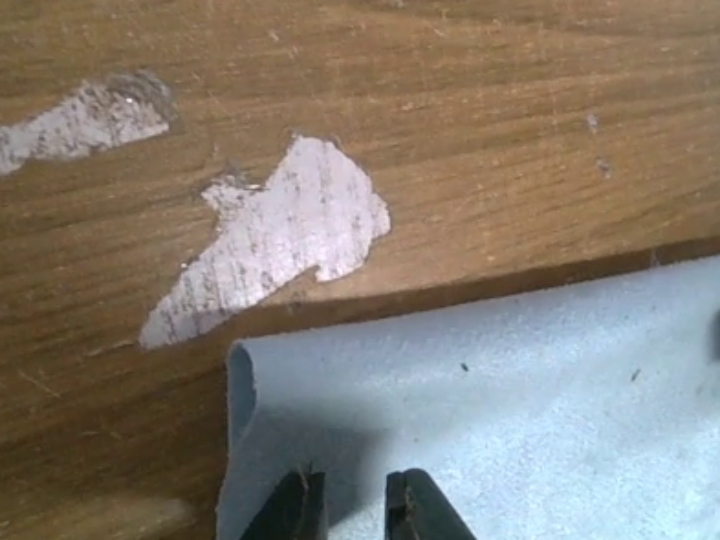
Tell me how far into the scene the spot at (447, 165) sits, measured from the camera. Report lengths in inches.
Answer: It's roughly 3.8 inches from the lens.
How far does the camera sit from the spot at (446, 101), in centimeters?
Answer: 9.4 centimeters from the camera.
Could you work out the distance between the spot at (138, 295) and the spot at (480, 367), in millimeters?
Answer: ~50 millimeters
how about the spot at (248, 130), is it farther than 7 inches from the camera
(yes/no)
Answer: no
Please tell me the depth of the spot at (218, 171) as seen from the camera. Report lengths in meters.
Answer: Its depth is about 0.079 meters.
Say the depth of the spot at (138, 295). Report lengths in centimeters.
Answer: Roughly 7.8 centimeters.
